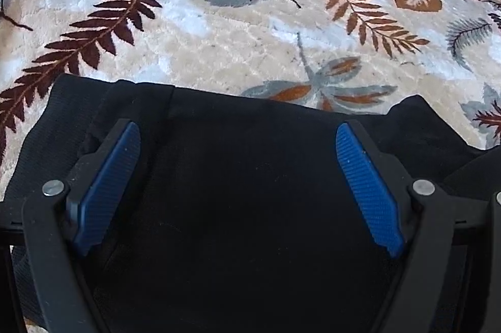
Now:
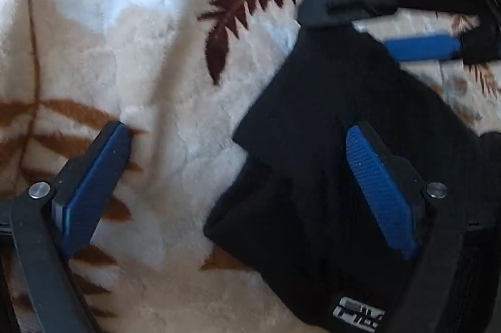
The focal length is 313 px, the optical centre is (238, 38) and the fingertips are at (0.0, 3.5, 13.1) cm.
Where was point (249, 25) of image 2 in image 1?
[26, 117]
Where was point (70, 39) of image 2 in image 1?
out of view
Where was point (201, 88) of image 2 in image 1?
out of view
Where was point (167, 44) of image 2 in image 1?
out of view
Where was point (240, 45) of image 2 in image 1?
[16, 138]
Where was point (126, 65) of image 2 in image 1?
out of view
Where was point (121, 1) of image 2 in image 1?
out of view
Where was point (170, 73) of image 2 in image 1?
out of view
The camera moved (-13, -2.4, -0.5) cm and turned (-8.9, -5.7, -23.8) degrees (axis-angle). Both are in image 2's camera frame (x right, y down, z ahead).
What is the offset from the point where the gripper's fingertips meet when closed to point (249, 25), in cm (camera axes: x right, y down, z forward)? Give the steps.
Match in image 1: (26, 117)
Lens distortion: too large to triangulate
Estimated depth ~ 18.1 cm
Right of the camera = (x - centre x) * depth / focal length = (249 - 238) * 18.1 / 313 = 0.6 cm
Down from the camera = (y - centre y) * depth / focal length = (25 - 38) * 18.1 / 313 = -0.8 cm
From the fingertips = (right, down, depth) - fingertips = (0.6, -0.8, 18.1) - (0.0, 3.5, 13.1) = (0.6, -4.3, 5.0) cm
Between the fingers? no
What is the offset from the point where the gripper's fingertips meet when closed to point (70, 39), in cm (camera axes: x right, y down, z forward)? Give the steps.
Match in image 1: out of view, so can't triangulate
Estimated depth ~ 12.1 cm
Right of the camera ~ -7.3 cm
Down from the camera ~ 0.0 cm
From the fingertips = (right, down, depth) - fingertips = (-7.3, 0.0, 12.1) - (0.0, 3.5, 13.1) = (-7.3, -3.5, -1.0) cm
Between the fingers? no
